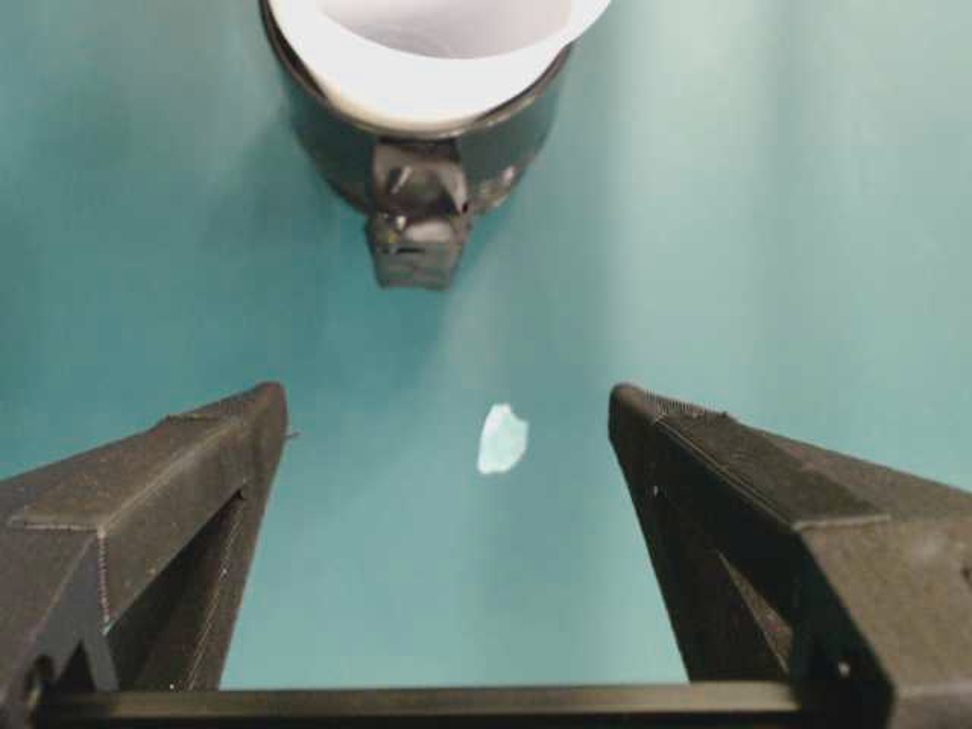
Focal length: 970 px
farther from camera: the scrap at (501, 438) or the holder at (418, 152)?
the scrap
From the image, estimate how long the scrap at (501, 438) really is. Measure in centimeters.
2 cm
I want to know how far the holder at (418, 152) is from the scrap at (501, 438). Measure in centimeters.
8 cm
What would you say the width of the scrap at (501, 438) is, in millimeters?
13 mm
